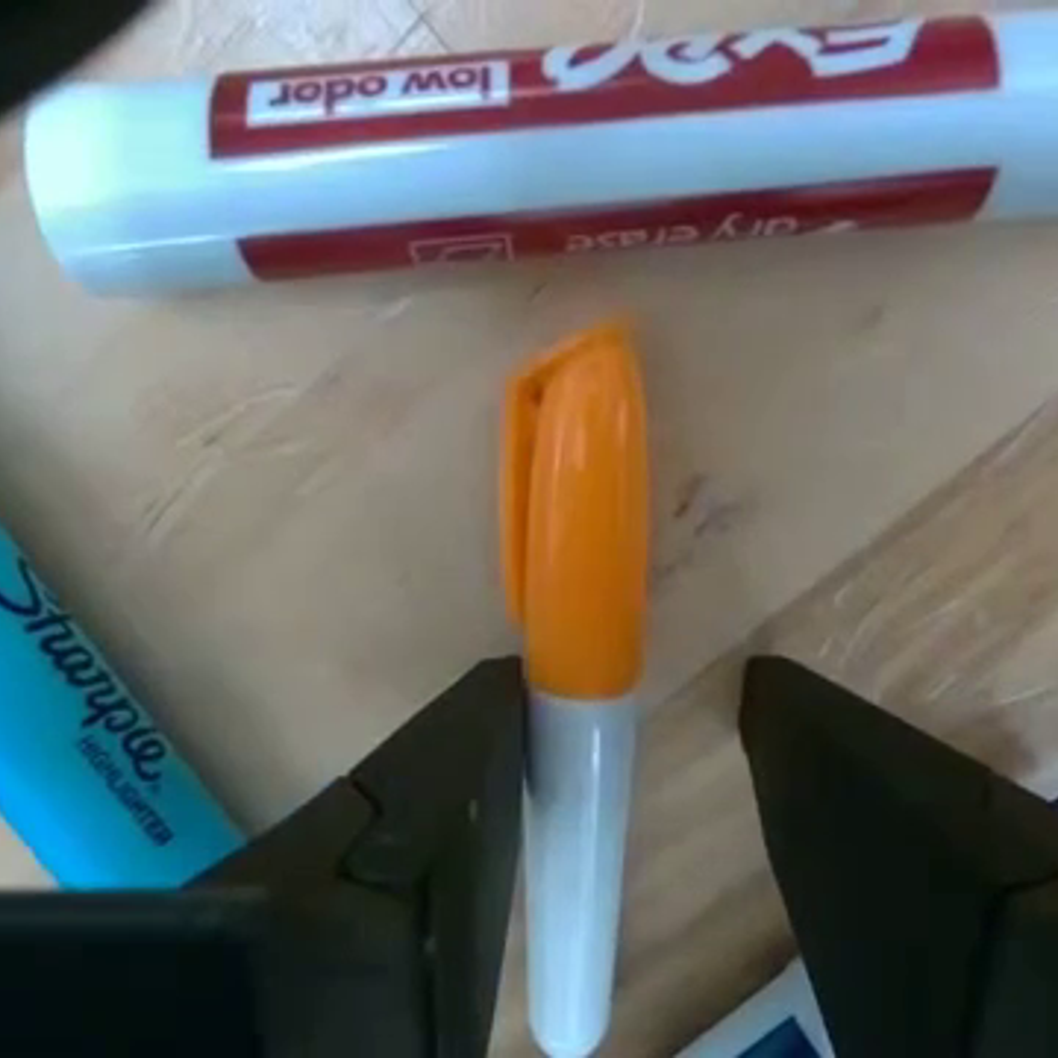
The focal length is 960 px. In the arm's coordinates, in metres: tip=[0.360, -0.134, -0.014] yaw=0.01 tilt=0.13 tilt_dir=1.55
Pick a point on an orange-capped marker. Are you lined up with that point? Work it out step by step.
Orange-capped marker: at (577, 589)
Going straight down, the gripper lands at: (646, 704)
Gap right in the image ~ -0.009 m
Gap up in the image ~ 0.018 m
Image right, in the arm's axes = (cos(yaw), sin(yaw)) = (cos(0.01), sin(0.01)) = (1.000, 0.010)
Image up, in the arm's axes = (-sin(yaw), cos(yaw)) = (-0.010, 1.000)
Move = gap right * image right + gap up * image up = -0.009 * (1.000, 0.010) + 0.018 * (-0.010, 1.000) = (-0.009, 0.018) m
Goal = tip + move = (0.360, -0.134) + (-0.009, 0.018) = (0.351, -0.116) m
Distance to move = sqrt((-0.009)**2 + 0.018**2) = 0.02012 m
Lined up (within 0.02 m)? 0.02012 >= 0.02, so no
